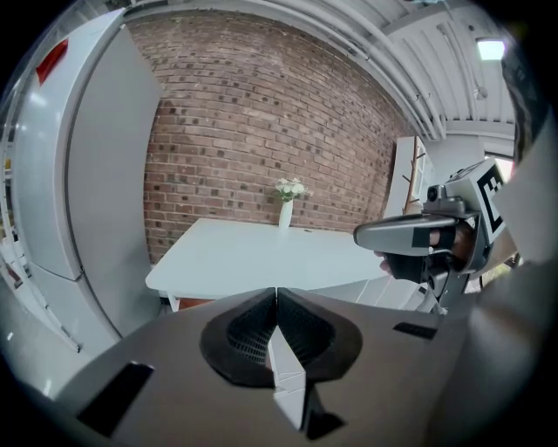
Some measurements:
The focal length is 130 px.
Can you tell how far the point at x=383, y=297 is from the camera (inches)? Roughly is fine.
31 inches
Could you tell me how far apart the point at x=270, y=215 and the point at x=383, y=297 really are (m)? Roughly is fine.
1.08 metres
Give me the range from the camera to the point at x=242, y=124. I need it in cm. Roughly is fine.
67 centimetres
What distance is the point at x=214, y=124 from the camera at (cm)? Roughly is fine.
62 centimetres
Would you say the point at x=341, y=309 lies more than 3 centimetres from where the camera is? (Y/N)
Y
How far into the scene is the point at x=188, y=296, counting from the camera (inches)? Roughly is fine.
10 inches
